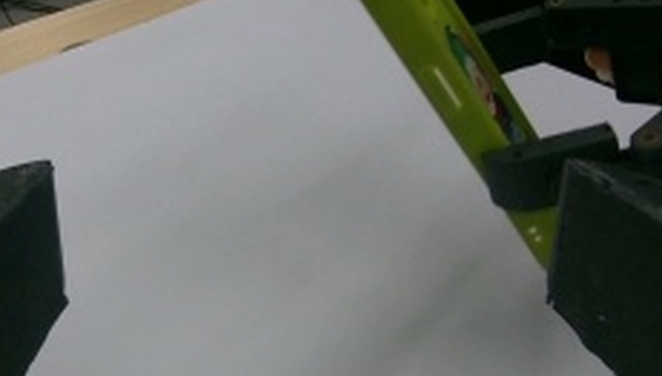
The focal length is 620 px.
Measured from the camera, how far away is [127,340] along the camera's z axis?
268mm

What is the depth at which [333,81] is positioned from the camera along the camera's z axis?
461mm

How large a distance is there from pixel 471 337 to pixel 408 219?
0.259 feet

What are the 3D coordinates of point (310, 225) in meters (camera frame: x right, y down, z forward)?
(-0.012, 0.020, 0.342)

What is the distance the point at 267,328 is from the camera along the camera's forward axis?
11.24 inches

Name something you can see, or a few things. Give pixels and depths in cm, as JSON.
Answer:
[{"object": "case", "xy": [425, 44], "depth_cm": 19.0}]

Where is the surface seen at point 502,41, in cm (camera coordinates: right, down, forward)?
(7.1, -6.2, 26.7)

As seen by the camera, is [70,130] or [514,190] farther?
[70,130]

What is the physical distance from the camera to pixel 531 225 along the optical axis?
0.23 metres

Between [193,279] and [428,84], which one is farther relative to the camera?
[193,279]

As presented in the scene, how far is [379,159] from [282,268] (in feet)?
0.38

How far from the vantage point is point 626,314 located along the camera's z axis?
8.7 centimetres

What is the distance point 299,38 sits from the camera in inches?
19.98

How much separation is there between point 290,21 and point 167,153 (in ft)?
0.70

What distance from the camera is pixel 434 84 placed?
19.6cm

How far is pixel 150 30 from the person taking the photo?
1.594 ft

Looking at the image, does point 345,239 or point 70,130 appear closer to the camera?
point 345,239

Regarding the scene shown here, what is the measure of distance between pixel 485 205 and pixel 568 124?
0.391 ft
